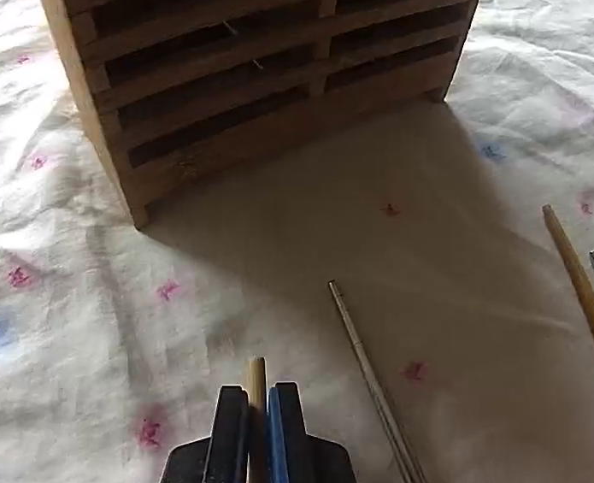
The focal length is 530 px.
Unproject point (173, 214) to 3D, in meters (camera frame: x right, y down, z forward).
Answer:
(-0.040, -0.009, 0.170)

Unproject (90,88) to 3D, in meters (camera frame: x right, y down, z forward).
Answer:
(-0.050, -0.038, 0.119)

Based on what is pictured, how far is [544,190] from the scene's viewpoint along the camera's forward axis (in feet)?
0.63

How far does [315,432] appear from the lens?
0.14m

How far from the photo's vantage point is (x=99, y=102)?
0.12 m

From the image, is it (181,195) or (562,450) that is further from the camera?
(181,195)

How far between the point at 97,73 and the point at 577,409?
0.17 metres

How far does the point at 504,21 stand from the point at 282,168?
0.564ft

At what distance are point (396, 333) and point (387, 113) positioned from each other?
9.4cm

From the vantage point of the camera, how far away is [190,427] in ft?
0.43

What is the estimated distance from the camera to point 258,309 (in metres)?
0.15

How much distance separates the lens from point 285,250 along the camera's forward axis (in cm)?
16.6

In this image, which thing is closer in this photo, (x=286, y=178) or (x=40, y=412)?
(x=40, y=412)

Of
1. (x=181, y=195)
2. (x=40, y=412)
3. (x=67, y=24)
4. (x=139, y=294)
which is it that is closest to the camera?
(x=67, y=24)

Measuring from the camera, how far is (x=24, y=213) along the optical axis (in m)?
0.16

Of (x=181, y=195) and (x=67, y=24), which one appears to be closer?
(x=67, y=24)

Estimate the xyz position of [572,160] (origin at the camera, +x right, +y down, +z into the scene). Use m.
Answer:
(0.119, -0.036, 0.204)

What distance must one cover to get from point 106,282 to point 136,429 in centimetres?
4.7

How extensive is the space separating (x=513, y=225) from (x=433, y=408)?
7.7 centimetres

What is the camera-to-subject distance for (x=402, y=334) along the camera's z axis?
15.3 cm

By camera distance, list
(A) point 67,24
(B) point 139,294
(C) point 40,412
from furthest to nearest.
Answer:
(B) point 139,294 > (C) point 40,412 > (A) point 67,24

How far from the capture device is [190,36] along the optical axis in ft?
0.42

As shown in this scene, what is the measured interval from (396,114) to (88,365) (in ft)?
0.48
